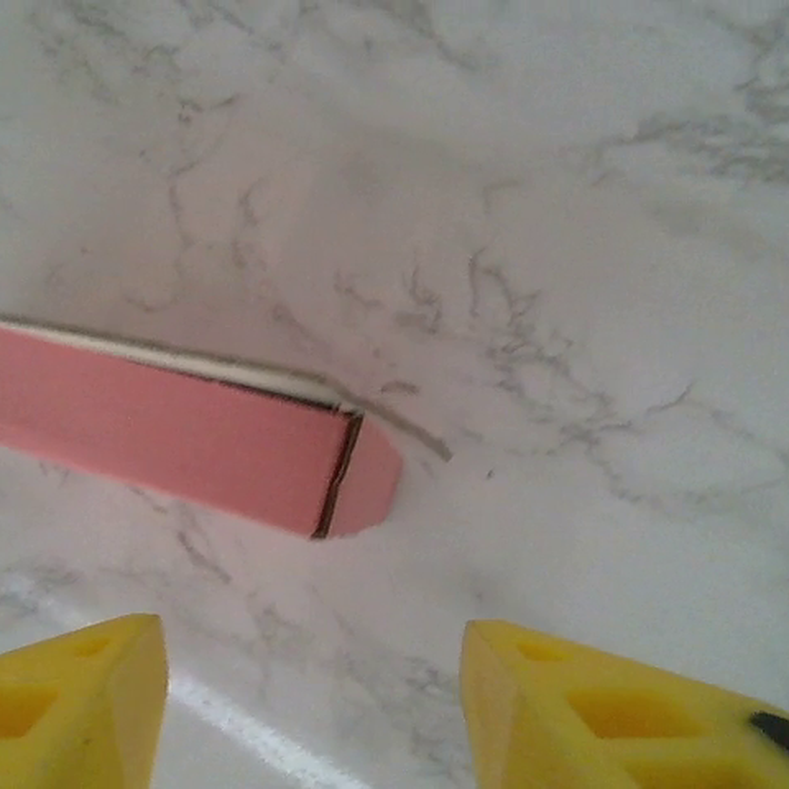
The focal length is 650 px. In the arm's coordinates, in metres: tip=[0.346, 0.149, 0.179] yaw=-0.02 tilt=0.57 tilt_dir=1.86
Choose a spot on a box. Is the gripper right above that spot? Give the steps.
Box: pixel (262, 442)
Where the gripper would land: (399, 538)
Error right in the image ≈ -0.019 m
Error up in the image ≈ 0.032 m
Image right, in the arm's axes = (cos(yaw), sin(yaw)) = (cos(-0.02), sin(-0.02)) = (1.000, -0.020)
Image up, in the arm's axes = (-sin(yaw), cos(yaw)) = (0.020, 1.000)
Move = error right × image right + error up × image up = -0.019 × (1.000, -0.020) + 0.032 × (0.020, 1.000) = (-0.018, 0.032) m
Goal = tip + move = (0.346, 0.149) + (-0.018, 0.032) = (0.328, 0.181) m
Distance to move = √((-0.018)² + 0.032²) = 0.037 m
Lined up (within 0.02 m)? 0.037 ≥ 0.02, so no
